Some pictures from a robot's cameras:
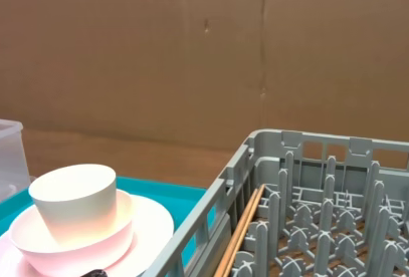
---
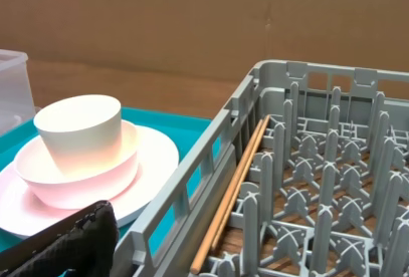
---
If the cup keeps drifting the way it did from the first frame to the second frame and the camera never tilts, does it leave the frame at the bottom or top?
top
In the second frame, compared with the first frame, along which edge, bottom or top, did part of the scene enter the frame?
bottom
